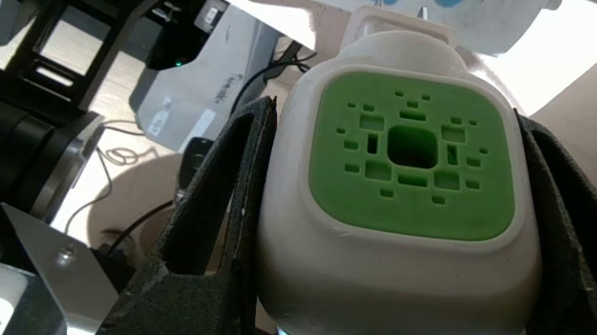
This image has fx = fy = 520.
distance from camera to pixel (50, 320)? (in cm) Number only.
30.8

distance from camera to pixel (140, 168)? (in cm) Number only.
130.4

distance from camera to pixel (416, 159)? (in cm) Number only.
9.3

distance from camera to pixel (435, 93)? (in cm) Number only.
9.4

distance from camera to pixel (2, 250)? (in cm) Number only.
32.2

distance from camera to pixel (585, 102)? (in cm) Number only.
113.4

